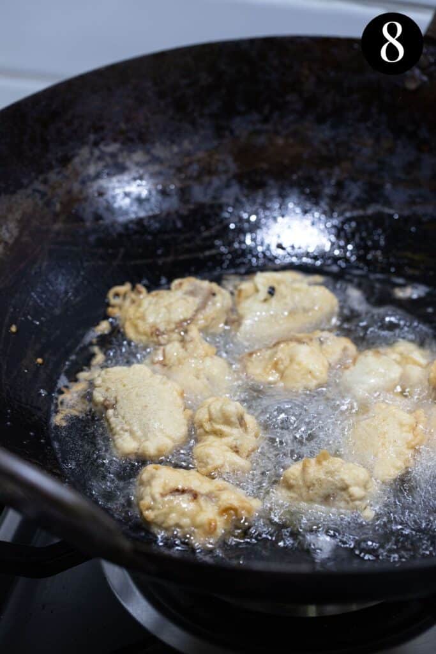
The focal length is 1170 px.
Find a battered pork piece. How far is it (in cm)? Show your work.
Position in the image: (168, 308)
Edges: (108, 314), (230, 304)
Apparent size = sqrt((230 - 108)^2 + (314 - 304)^2) = 122 px
Real size ≈ 6.2 cm
Depth = focal length * real size / apparent size = 1170 * 6.2 / 122 = 59.5 cm
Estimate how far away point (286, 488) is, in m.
0.508
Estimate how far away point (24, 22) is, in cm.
67.5
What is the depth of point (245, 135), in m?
0.647
